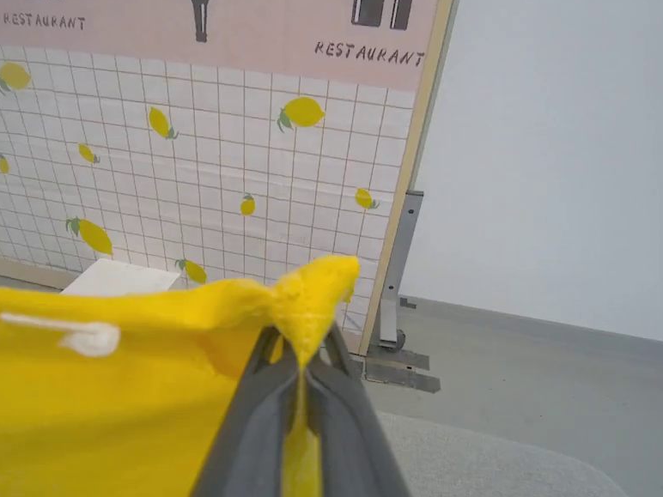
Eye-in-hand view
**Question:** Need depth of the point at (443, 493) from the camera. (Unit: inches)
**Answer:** 16.0 inches

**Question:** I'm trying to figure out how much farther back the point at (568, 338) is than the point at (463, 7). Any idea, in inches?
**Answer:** 13.6 inches

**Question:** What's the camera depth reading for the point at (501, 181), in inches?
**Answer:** 37.8 inches

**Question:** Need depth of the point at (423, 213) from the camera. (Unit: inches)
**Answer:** 40.3 inches

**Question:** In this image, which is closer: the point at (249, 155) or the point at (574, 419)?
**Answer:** the point at (249, 155)

